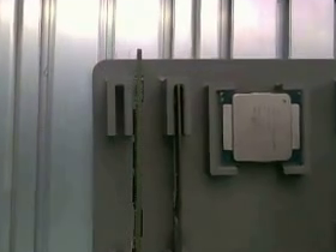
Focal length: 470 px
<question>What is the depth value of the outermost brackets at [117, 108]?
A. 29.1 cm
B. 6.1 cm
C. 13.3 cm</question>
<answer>A. 29.1 cm</answer>
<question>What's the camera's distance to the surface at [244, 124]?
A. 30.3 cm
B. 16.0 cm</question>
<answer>A. 30.3 cm</answer>
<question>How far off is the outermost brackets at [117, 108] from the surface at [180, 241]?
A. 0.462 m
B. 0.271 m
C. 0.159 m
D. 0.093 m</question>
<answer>D. 0.093 m</answer>
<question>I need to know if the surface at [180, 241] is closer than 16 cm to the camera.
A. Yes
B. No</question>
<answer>B. No</answer>
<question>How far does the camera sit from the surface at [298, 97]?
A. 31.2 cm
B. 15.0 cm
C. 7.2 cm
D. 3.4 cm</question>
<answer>A. 31.2 cm</answer>
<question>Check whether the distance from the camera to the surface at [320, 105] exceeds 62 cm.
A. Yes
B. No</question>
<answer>B. No</answer>
